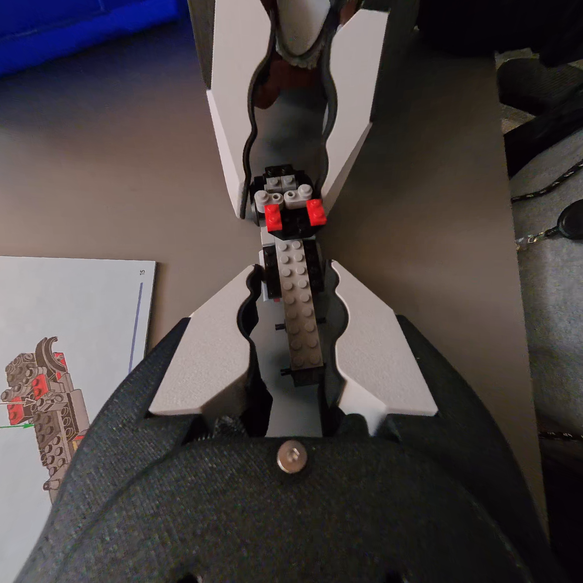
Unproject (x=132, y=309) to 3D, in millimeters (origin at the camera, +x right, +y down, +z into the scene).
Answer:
(-89, 10, 137)

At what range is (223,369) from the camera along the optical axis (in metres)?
0.073

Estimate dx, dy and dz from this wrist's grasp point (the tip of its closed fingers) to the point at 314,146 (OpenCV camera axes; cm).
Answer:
(1.8, -9.7, 3.8)

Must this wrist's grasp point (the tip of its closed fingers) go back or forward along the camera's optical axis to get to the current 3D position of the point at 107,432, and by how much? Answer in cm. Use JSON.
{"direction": "back", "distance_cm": 9.4}

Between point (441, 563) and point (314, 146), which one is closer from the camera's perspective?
point (441, 563)

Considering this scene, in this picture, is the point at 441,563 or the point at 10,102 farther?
the point at 10,102

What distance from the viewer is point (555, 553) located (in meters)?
0.151

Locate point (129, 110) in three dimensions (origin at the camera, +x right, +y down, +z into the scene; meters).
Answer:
(-0.113, -0.127, 0.171)

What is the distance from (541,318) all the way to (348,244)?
17.3 cm

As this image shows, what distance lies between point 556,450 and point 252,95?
0.308 m

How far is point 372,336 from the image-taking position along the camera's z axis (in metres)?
0.084

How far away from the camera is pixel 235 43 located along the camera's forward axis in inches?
4.40

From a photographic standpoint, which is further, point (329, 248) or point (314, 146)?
point (314, 146)

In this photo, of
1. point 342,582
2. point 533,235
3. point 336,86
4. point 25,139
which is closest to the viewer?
point 342,582

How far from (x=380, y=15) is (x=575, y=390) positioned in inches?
10.75

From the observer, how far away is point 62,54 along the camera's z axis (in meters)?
0.168

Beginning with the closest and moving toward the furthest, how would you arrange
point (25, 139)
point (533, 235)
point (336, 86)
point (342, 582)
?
point (342, 582), point (336, 86), point (25, 139), point (533, 235)

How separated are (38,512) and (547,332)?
0.334 meters

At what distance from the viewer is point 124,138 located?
0.541 ft

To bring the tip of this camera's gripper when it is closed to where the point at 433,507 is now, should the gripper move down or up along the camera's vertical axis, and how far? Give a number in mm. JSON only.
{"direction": "down", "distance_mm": 55}

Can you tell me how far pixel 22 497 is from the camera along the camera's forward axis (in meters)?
0.109

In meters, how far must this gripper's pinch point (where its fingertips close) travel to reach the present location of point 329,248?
0.034

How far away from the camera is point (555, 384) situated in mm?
193

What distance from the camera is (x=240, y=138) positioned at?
0.130m

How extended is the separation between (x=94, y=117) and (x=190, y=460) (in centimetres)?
22.1

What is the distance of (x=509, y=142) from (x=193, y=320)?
0.414 meters

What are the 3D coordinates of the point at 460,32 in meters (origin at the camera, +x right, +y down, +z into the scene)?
(0.161, -0.246, 0.233)
